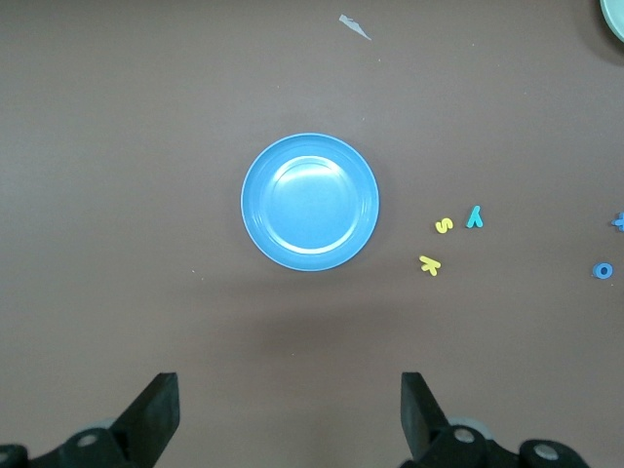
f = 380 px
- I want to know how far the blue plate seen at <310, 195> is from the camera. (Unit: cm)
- 56 centimetres, roughly.
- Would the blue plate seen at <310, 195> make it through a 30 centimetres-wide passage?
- Yes.
